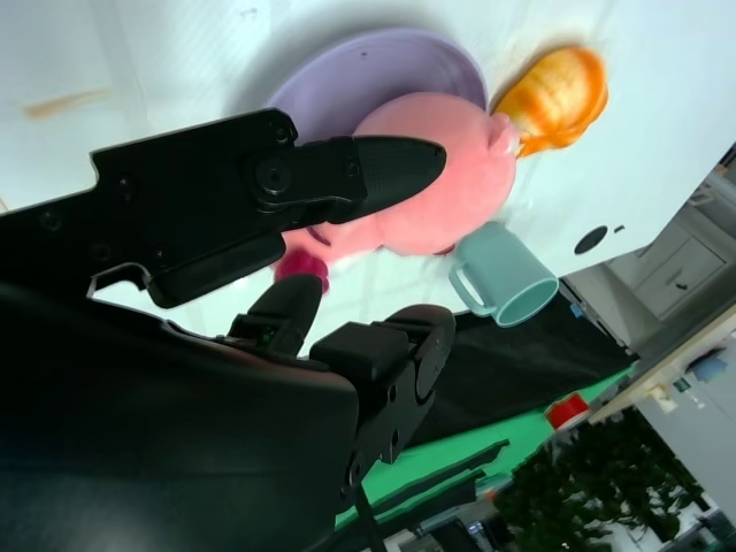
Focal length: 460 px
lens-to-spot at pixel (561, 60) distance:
34.1 centimetres
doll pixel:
(443, 196)
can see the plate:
yes
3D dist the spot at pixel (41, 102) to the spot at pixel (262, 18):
12.1 centimetres
